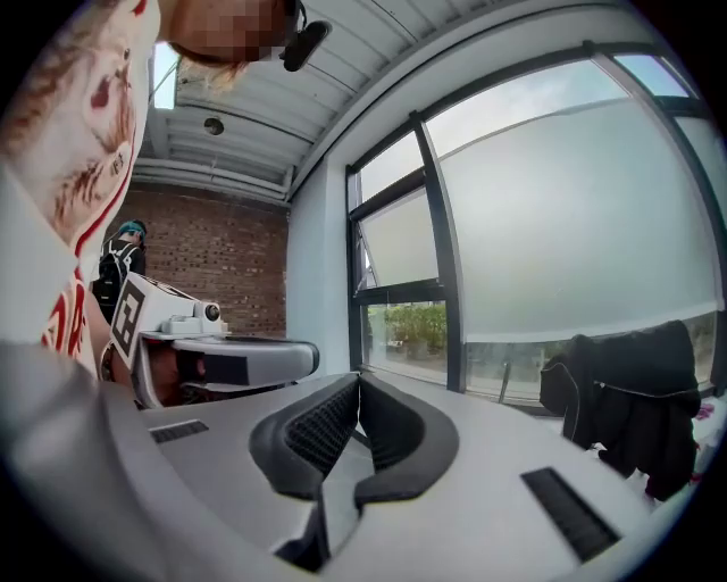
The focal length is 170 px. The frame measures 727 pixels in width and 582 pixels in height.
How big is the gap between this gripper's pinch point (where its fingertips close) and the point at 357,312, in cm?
147.9

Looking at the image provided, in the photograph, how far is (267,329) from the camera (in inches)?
81.02

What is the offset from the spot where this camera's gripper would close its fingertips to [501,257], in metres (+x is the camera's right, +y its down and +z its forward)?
(0.774, -0.207, 0.674)

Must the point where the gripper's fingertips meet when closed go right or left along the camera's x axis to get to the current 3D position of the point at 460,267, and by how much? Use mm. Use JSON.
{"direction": "right", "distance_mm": 598}

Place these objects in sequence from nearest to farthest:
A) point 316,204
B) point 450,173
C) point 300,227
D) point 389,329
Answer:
point 450,173, point 389,329, point 316,204, point 300,227

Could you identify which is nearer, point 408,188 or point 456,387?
point 456,387

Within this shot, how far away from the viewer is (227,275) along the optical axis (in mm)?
1794

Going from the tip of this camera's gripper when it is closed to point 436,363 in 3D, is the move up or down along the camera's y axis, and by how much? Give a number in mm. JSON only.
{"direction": "down", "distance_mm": 469}

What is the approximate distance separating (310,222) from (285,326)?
1437 mm

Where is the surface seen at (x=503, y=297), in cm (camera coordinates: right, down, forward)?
(76.7, 6.3, 76.8)

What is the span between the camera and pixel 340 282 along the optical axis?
1.552 m

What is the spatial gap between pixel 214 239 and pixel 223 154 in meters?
1.103

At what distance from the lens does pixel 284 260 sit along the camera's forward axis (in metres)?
2.321

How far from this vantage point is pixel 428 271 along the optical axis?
3.650 ft

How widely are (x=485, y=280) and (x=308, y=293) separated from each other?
1.495 meters

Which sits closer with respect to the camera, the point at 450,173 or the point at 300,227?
the point at 450,173

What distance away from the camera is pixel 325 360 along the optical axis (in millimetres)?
1368

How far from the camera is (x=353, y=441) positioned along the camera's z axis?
0.976 m

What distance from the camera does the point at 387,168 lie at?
1.410 meters

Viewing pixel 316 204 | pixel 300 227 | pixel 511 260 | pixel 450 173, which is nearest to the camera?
pixel 511 260

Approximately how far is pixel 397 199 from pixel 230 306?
217.1cm

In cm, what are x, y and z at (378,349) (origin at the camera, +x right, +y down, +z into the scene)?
(15.3, 56.6, 145.7)

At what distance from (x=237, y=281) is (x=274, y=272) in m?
0.497

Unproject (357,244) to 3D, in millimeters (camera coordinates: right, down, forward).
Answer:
(-42, -396, 1643)

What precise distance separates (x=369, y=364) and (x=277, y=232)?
213.0cm

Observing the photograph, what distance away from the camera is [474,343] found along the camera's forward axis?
0.867 metres

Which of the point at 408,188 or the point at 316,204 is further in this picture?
the point at 316,204
